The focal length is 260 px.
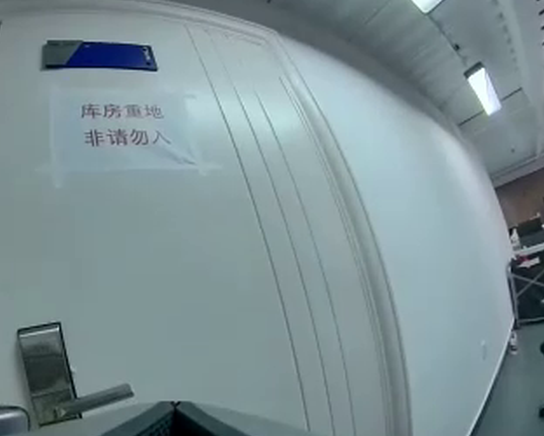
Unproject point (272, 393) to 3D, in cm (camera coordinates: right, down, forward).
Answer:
(2.1, 33.3, 44.9)

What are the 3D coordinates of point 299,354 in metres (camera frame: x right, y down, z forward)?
(0.070, 0.280, 0.519)

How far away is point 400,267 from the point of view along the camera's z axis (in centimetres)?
90.6

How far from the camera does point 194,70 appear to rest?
2.272ft

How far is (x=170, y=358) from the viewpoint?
36.2cm

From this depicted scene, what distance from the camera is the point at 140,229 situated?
42.3 cm

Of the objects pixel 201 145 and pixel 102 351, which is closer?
pixel 102 351

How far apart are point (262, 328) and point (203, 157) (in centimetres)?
38.2

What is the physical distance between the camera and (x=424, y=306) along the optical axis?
0.944 meters

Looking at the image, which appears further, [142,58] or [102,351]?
[142,58]

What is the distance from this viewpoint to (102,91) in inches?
19.58

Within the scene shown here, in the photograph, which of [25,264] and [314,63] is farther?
[314,63]

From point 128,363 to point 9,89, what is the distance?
617 millimetres

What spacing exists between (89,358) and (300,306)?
43.7 centimetres

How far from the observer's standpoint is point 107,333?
1.042 ft

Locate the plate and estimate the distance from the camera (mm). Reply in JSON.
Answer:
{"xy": [42, 361], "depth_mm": 235}

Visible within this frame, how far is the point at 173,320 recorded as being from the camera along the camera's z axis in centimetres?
39.3

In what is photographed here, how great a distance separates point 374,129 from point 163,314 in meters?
1.188
